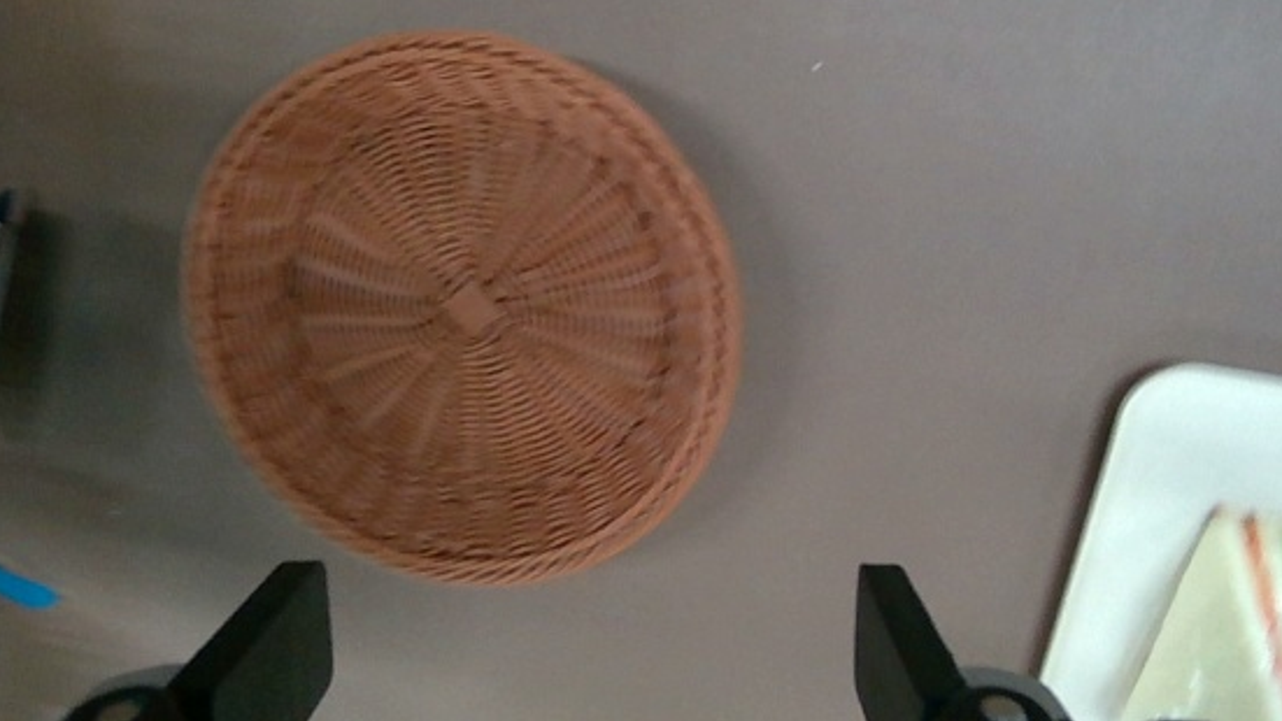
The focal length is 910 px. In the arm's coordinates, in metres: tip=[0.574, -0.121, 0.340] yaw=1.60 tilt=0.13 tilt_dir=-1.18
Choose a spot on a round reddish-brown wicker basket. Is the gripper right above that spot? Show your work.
Round reddish-brown wicker basket: at (461, 282)
Where the gripper would land: (710, 274)
Error right in the image ≈ -0.141 m
Error up in the image ≈ -0.015 m
Image right, in the arm's axes = (cos(yaw), sin(yaw)) = (cos(1.60), sin(1.60)) = (-0.029, 1.000)
Image up, in the arm's axes = (-sin(yaw), cos(yaw)) = (-1.000, -0.029)
Move = error right × image right + error up × image up = -0.141 × (-0.029, 1.000) + (-0.015) × (-1.000, -0.029) = (0.019, -0.141) m
New position = tip + move = (0.574, -0.121) + (0.019, -0.141) = (0.593, -0.262) m
Length of the move = √(0.019² + (-0.141)²) = 0.142 m
Lined up (within 0.02 m)? 0.142 ≥ 0.02, so no
